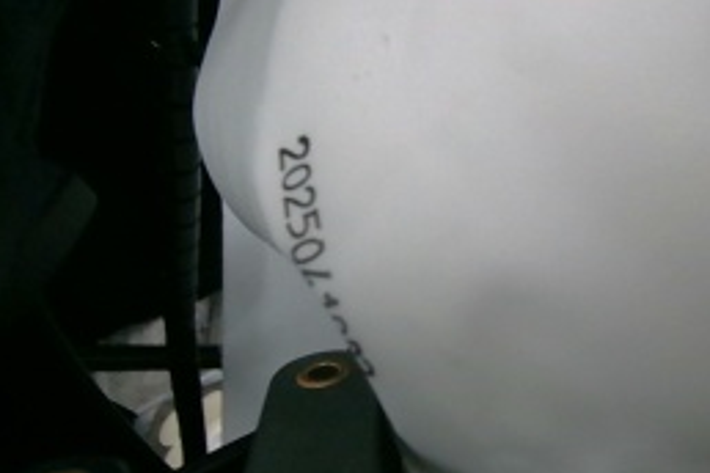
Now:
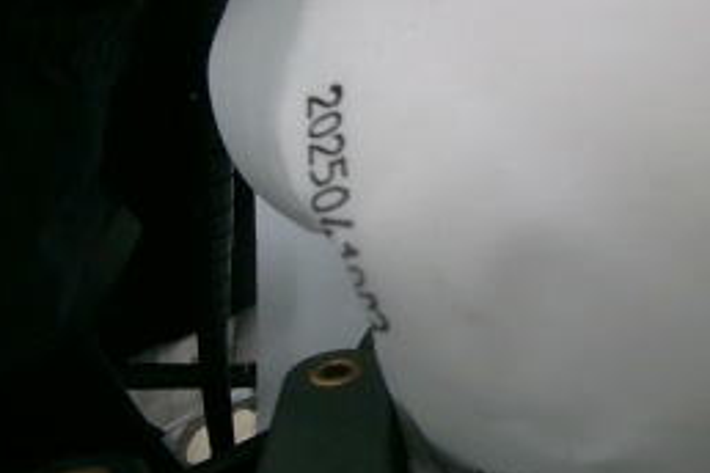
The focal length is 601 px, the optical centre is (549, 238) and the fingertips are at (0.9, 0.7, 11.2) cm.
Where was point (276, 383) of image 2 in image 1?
[258, 380]
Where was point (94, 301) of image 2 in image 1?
[45, 280]
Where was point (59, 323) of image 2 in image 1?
out of view
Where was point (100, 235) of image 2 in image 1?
[49, 202]
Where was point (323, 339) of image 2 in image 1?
[297, 328]
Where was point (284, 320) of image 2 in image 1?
[251, 302]
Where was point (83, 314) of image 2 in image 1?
[32, 291]
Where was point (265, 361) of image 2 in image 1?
[232, 341]
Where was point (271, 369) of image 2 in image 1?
[238, 352]
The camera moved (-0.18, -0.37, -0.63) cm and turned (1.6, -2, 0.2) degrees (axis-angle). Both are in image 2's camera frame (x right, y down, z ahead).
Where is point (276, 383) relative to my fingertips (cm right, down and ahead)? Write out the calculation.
In image 1: (258, 380)
Lens distortion: too large to triangulate
Depth by eye ~ 24.1 cm
Right of the camera = (x - centre x) * depth / focal length = (276 - 549) * 24.1 / 601 = -10.9 cm
Down from the camera = (y - centre y) * depth / focal length = (383 - 238) * 24.1 / 601 = 5.8 cm
From the fingertips = (right, down, depth) - fingertips = (-10.9, 5.8, 24.1) - (0.9, 0.7, 11.2) = (-11.8, 5.1, 12.9) cm
Between the fingers? no
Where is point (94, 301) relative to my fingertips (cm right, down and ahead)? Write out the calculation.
In image 1: (45, 280)
Lens distortion: small, but the point shifts too little to triangulate reliably
Depth by eye ~ 24.7 cm
Right of the camera ~ -18.9 cm
Down from the camera ~ 2.6 cm
From the fingertips = (right, down, depth) - fingertips = (-18.9, 2.6, 24.7) - (0.9, 0.7, 11.2) = (-19.8, 1.9, 13.5) cm
Between the fingers? no
